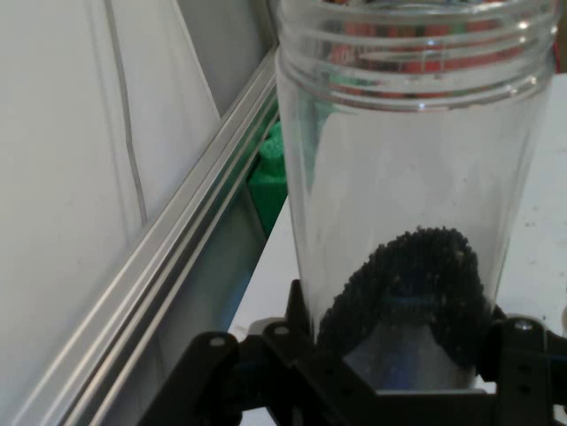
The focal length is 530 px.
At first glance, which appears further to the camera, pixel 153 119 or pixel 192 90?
pixel 192 90

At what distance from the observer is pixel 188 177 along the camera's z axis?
0.761 meters

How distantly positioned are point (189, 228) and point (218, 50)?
36.9 cm

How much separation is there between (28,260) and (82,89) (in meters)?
0.209

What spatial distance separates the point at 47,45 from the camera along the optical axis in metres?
0.584

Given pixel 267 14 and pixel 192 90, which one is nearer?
pixel 192 90

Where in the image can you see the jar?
(407, 177)

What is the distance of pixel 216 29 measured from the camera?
0.903 m

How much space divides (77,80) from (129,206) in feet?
0.550

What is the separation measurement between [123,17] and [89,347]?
41.4cm

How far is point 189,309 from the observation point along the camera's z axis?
2.647 ft

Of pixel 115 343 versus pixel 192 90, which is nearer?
pixel 115 343

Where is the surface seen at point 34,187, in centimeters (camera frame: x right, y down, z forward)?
(-26.2, -2.6, 56.6)

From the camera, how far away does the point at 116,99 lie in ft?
2.228

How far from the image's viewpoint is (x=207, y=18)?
2.877ft

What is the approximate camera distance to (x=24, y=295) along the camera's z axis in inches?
21.51

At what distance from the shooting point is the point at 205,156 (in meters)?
0.797

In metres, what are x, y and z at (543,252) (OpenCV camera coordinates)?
(0.225, 0.034, 0.469)
